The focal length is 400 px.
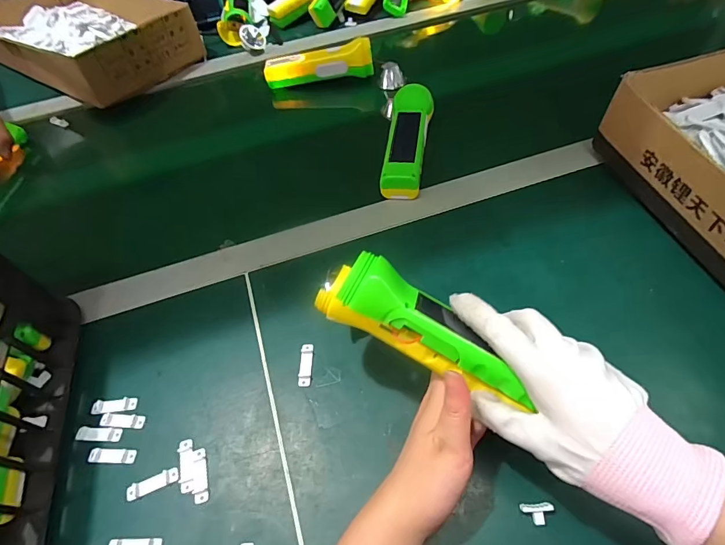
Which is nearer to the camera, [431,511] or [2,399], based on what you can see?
[431,511]

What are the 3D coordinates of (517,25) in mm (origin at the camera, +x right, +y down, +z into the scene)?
(345, -547, 895)

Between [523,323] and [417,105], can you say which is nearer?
[523,323]

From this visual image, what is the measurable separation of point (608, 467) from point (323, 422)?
0.634 feet

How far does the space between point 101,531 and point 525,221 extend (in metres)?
0.44

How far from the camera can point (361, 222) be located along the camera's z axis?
436 mm

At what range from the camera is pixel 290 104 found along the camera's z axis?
65.2cm

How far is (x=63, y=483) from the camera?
0.30 m

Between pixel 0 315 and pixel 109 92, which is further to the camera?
pixel 109 92

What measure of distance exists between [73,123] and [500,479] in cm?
79.2

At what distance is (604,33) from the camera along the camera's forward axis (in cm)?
85.7

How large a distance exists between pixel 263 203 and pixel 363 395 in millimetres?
359

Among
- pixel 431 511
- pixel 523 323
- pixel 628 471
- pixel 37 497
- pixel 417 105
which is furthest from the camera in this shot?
pixel 417 105

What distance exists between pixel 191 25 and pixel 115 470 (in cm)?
67.1

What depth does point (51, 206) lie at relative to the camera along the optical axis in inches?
27.41

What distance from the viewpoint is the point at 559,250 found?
1.278ft

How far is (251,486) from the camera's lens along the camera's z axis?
295 millimetres

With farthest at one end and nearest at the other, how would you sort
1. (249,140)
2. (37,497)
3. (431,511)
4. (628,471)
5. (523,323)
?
(249,140) > (37,497) > (523,323) > (431,511) > (628,471)

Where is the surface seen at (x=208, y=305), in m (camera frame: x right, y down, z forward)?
(-0.148, 0.032, 0.390)

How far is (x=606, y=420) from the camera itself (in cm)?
20.9

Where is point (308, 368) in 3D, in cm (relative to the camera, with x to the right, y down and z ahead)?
(-4.6, 8.1, 34.2)

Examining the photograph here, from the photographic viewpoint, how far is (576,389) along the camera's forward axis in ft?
0.71

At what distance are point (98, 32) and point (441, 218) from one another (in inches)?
30.64
